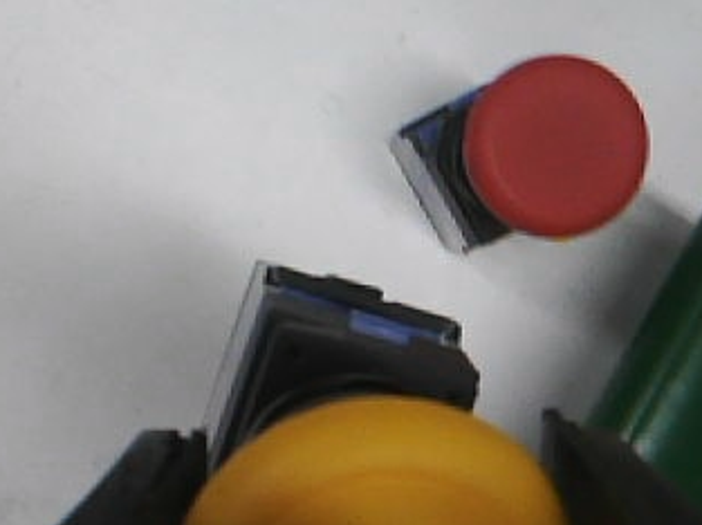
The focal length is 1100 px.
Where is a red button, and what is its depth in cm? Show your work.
Pixel: (557, 137)
Edge pixels: (465, 146), (647, 146)
Span in the image = 647 - 465 = 182 px
Actual span ≈ 3.8 cm
Depth = focal length * actual span / span in the image = 1100 * 3.8 / 182 = 23.0 cm
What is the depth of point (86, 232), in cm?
27.8
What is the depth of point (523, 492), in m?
0.106
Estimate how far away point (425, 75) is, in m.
0.294
